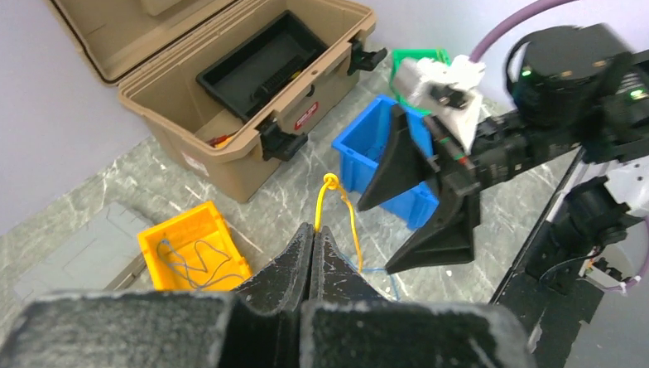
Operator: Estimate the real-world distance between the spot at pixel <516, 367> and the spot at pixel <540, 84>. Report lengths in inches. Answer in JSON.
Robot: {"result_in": 10.8}
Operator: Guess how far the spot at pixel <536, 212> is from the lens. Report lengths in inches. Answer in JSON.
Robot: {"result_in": 25.2}
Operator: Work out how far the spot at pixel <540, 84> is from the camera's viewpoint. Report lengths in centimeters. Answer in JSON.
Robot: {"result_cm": 25.1}
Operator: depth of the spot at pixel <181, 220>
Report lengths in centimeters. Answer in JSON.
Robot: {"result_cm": 55.4}
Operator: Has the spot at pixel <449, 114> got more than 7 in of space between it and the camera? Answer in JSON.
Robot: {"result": true}
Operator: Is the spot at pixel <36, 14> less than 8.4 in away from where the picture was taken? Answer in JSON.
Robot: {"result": false}
